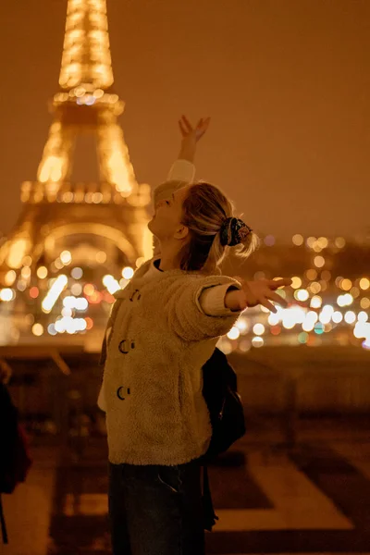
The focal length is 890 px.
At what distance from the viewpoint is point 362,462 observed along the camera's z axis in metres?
6.17

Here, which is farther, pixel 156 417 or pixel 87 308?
pixel 87 308

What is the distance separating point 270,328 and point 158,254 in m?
39.8

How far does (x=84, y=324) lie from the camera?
129 feet

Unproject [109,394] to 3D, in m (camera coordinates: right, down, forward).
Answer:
(-0.21, 0.32, 2.46)

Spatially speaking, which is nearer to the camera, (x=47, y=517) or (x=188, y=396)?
(x=188, y=396)

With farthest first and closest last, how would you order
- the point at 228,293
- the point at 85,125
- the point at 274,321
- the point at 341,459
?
1. the point at 274,321
2. the point at 85,125
3. the point at 341,459
4. the point at 228,293

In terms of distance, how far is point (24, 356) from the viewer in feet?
22.7

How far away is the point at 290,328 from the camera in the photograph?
4088 cm

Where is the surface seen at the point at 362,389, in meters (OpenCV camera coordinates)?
(1.53, 0.97, 7.67)

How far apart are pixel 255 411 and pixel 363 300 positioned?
52.6 metres

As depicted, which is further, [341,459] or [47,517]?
[341,459]

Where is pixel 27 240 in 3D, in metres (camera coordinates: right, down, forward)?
(-6.20, -1.47, 34.88)

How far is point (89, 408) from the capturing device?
718 cm

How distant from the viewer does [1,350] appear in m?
7.02

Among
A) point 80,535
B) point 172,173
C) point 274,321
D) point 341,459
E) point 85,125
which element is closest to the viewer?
point 172,173

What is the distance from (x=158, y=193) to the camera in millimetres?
2775

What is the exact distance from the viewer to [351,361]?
7.45m

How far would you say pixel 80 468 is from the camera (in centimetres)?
599

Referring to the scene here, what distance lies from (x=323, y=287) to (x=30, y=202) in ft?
124

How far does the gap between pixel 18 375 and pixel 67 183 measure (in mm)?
29138

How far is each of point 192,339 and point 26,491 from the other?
3426 mm

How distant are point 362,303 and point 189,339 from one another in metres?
56.3
